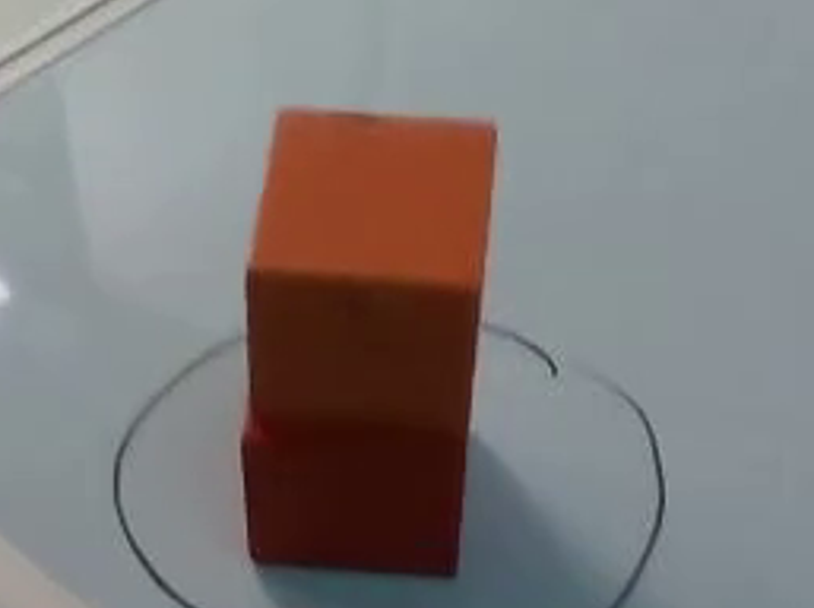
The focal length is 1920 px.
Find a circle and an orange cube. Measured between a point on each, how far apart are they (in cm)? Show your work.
Circle: pixel (562, 527), depth ≈ 47.0 cm
Orange cube: pixel (372, 220), depth ≈ 40.0 cm
Difference in the image plane ≈ 8.5 cm
Depth difference = 47.0 - 40.0 = 7.0 cm
Total distance = √(difference in the image plane² + depth difference²) = √(8.5² + 7.0²) = 11.0 cm
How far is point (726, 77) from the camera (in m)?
0.582
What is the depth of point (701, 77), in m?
0.583
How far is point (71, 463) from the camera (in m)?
0.489
